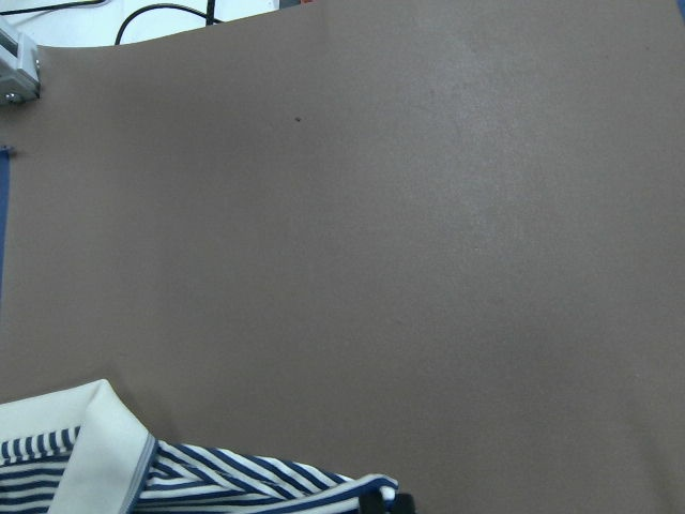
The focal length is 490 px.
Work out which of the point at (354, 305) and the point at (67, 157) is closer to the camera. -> The point at (354, 305)
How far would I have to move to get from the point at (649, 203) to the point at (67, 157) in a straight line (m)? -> 0.320 metres
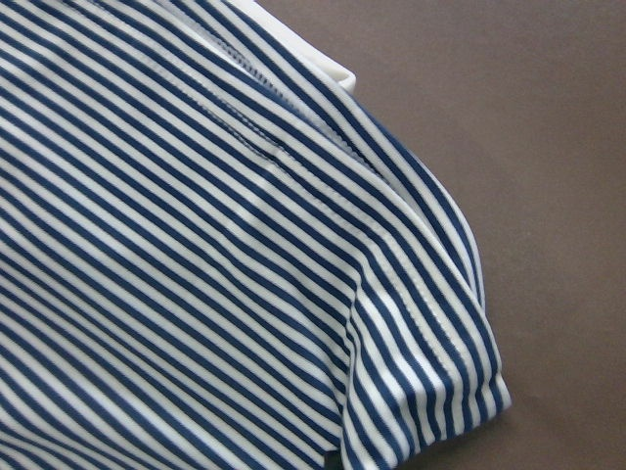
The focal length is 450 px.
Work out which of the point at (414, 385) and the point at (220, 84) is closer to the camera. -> The point at (414, 385)
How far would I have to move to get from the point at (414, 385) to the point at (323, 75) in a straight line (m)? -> 0.114 metres
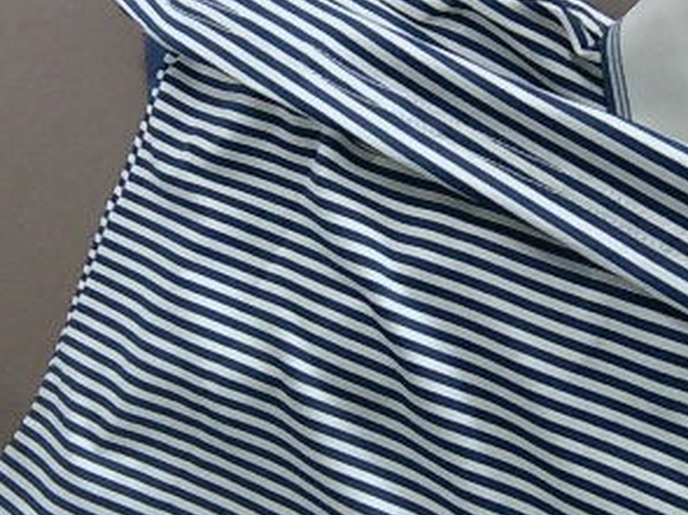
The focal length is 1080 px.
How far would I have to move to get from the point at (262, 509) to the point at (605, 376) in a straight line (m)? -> 0.126 metres
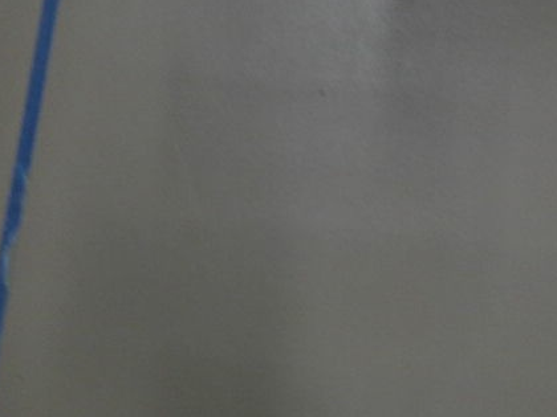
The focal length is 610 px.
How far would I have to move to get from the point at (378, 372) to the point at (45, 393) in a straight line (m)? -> 0.192 metres
